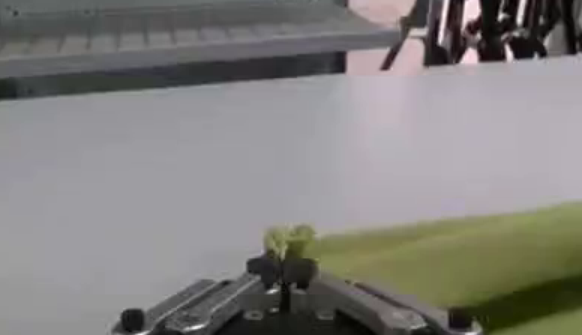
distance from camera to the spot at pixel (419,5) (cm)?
I'd estimate 138.6 cm.
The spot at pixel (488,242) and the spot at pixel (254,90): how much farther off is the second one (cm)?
Depth difference is 29.9 cm.
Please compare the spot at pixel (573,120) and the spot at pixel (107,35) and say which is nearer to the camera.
The spot at pixel (573,120) sits closer.
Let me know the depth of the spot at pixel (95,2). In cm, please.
Around 118.5 cm.
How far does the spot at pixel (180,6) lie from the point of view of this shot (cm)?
I'd estimate 125.4 cm.
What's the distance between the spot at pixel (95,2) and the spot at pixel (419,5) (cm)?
roughly 86.9 cm
